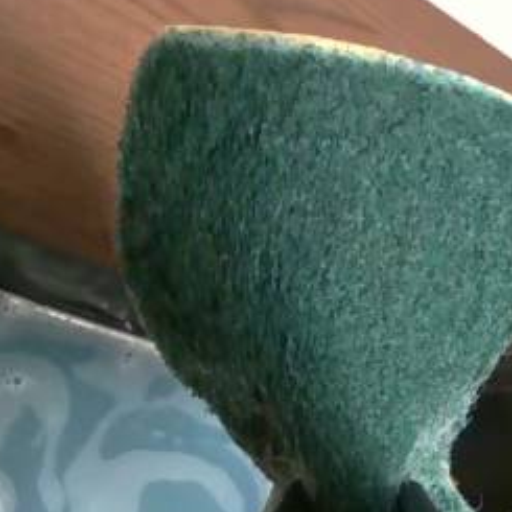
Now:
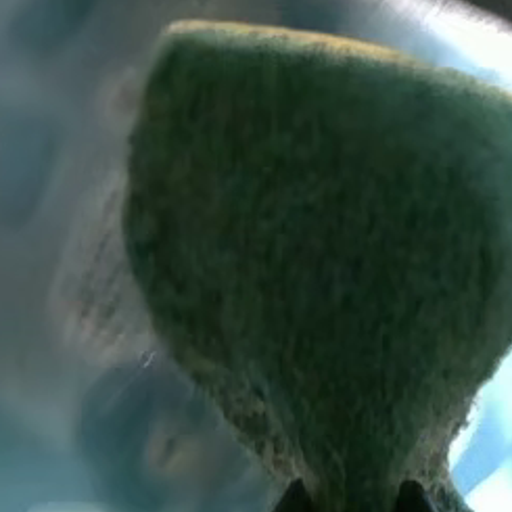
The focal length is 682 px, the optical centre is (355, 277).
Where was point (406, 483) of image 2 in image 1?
on the gripper
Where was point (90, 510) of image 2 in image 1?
out of view
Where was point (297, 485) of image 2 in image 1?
on the gripper
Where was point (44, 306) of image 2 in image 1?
out of view
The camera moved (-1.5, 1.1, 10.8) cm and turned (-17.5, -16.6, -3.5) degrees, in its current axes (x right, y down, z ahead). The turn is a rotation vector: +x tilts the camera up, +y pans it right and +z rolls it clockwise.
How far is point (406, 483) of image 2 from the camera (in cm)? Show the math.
Match in image 1: it moves with the camera, so can't triangulate
Depth by eye ~ 8.7 cm
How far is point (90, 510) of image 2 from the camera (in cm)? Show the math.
Match in image 1: out of view, so can't triangulate
Depth by eye ~ 13.4 cm
